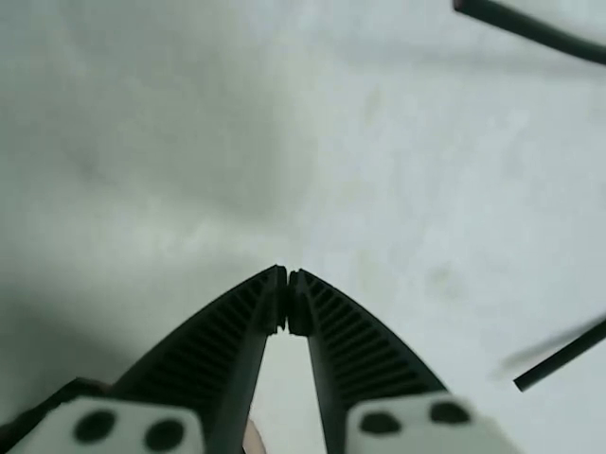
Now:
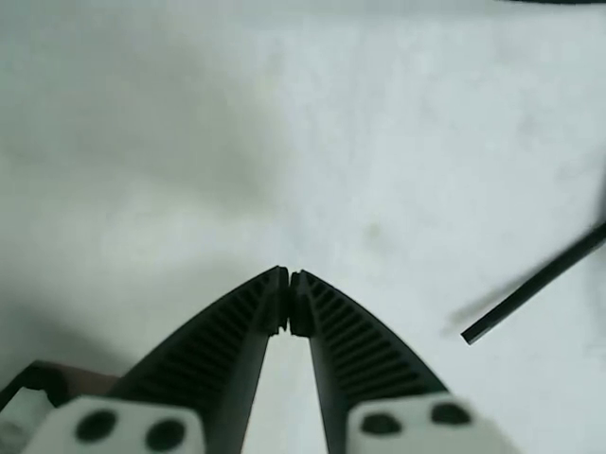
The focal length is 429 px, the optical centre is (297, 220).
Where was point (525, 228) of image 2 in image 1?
[590, 283]
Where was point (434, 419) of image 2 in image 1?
on the gripper
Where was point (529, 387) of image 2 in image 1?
[570, 433]
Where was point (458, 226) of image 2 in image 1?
[526, 277]
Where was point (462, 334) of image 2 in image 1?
[515, 380]
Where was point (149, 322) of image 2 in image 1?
hidden
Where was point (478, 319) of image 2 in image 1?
[532, 367]
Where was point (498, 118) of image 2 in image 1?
[580, 176]
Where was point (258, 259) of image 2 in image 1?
hidden
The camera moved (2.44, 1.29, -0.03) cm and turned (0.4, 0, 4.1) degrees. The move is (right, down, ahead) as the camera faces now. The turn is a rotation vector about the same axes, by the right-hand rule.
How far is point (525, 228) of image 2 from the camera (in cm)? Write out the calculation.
Same point in image 1: (590, 283)
Lens distortion: small
Corrected for the turn = (590, 283) rotated by (-0.4, 0, -4.1) degrees = (594, 265)
Disparity in x = 594 - 525 = 69 px
Pixels from centre = 594 - 297 = 297 px
Depth = (focal length × move right - pixels from centre × move ahead) / disparity = (429 × 2.44 - 297 × (-0.03)) / 69 = (1046.76 - (-8.91)) / 69 = 1055.67 / 69 = 15.3 cm
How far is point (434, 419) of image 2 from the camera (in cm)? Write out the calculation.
Same point in image 1: it moves with the camera, so can't triangulate
Estimated depth ≈ 7.3 cm
